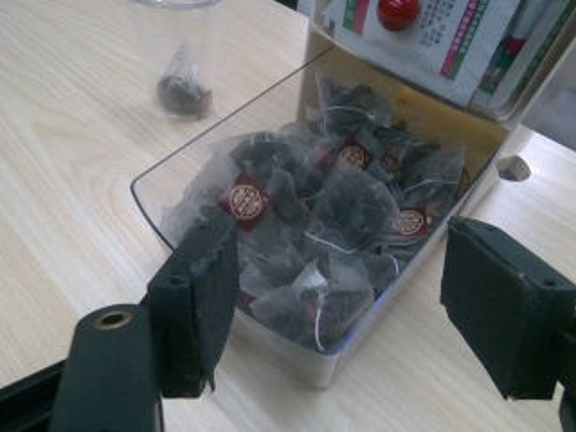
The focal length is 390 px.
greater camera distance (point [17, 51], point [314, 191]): point [17, 51]
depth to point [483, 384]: 197mm
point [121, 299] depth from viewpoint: 209mm
